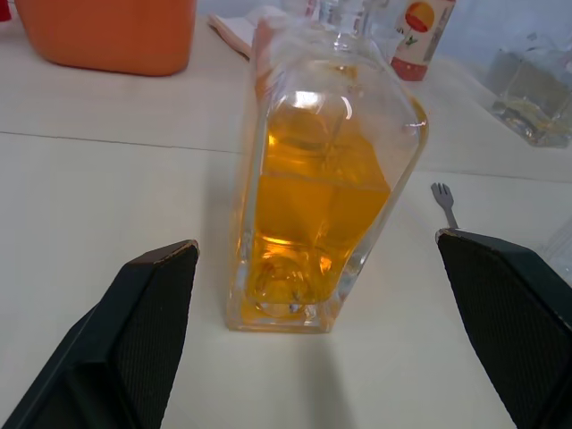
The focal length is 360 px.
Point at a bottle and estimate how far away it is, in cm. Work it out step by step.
Location: (422, 24)
Edges: (396, 26), (437, 43)
Size in pixels = √((437 − 396)² + (43 − 26)²) = 44 px
Real size ≈ 5.9 cm
Distance from the camera = focal length × real size ÷ size in pixels = 360 × 5.9 ÷ 44 = 48.3 cm
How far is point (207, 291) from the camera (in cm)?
18.2
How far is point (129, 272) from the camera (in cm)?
7.3
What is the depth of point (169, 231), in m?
0.210
